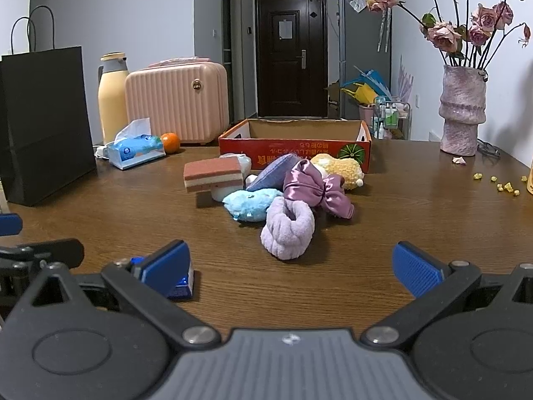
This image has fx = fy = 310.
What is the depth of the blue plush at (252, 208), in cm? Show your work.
True span ≈ 4.8 cm
Endpoints: (252, 191), (253, 222)
Span in pixels = √((253 − 252)² + (222 − 191)²) = 31 px
Distance = focal length × true span ÷ span in pixels = 310 × 4.8 ÷ 31 = 48.0 cm
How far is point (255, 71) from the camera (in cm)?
510.6
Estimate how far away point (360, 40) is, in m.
3.088
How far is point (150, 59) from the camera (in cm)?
296.9
